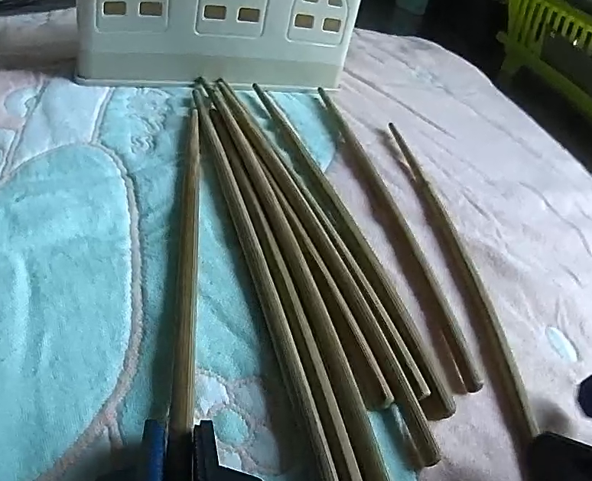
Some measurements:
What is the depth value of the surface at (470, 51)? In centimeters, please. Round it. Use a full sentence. Looking through the camera, the surface at (470, 51) is about 82 centimeters away.
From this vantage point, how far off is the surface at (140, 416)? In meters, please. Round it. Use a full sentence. The surface at (140, 416) lies at roughly 0.12 meters from the camera.
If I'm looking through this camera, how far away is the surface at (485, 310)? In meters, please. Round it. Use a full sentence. The camera sees the surface at (485, 310) at a depth of 0.20 meters.
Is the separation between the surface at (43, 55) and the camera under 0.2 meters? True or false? false
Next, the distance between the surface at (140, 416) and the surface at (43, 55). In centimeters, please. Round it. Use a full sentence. The segment joining the surface at (140, 416) and the surface at (43, 55) has a length of 30 centimeters.
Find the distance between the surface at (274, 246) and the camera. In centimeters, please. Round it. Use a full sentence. The range from the camera to the surface at (274, 246) is 19 centimeters.
